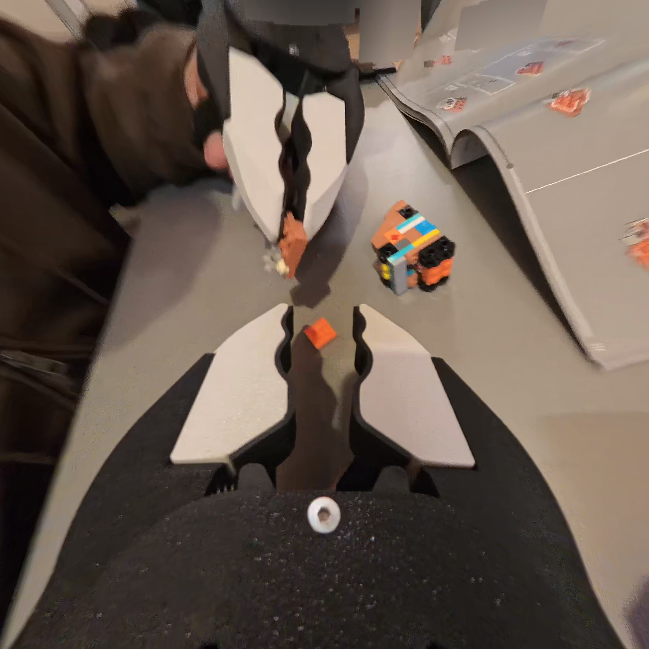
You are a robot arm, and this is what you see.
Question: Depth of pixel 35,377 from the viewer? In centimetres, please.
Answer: about 19.2 centimetres

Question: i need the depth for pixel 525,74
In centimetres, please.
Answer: about 20.2 centimetres

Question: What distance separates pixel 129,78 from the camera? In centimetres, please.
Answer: about 23.6 centimetres

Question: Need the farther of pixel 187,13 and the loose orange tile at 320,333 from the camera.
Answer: pixel 187,13

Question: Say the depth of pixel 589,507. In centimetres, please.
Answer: about 11.5 centimetres

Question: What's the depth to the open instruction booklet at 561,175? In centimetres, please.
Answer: about 14.8 centimetres

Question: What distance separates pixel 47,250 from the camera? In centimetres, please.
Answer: about 21.7 centimetres

